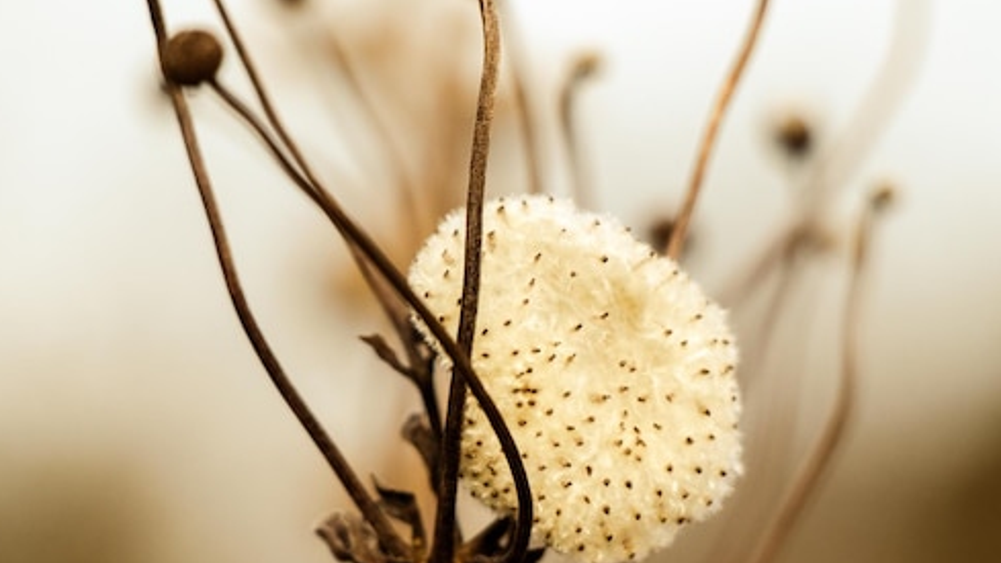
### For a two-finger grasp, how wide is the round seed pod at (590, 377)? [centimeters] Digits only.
2.4

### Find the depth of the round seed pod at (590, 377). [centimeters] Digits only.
14.2

